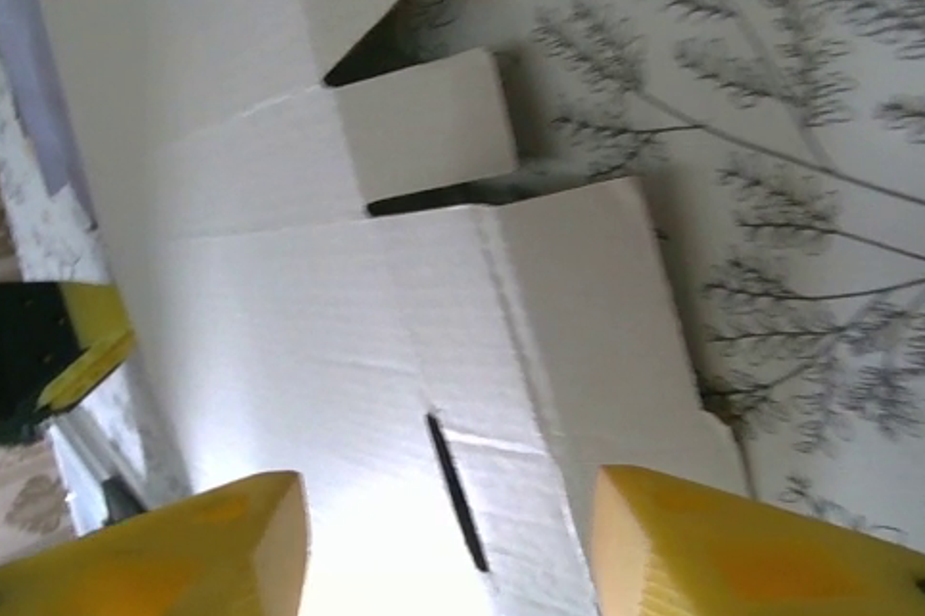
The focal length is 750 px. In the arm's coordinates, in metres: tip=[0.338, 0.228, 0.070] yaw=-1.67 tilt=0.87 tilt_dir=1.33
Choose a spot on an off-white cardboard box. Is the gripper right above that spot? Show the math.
Off-white cardboard box: pixel (540, 361)
Where the gripper would land: (680, 363)
Gap right in the image ≈ -0.016 m
Gap up in the image ≈ -0.001 m
Image right, in the arm's axes = (cos(yaw), sin(yaw)) = (cos(-1.67), sin(-1.67)) = (-0.099, -0.995)
Image up, in the arm's axes = (-sin(yaw), cos(yaw)) = (0.995, -0.099)
Move = gap right * image right + gap up * image up = -0.016 * (-0.099, -0.995) + (-0.001) * (0.995, -0.099) = (0.001, 0.016) m
Goal = tip + move = (0.338, 0.228) + (0.001, 0.016) = (0.339, 0.244) m
Length of the move = sqrt(0.001^2 + 0.016^2) = 0.016 m
Lined up (within 0.02 m)? 0.016 < 0.02, so yes
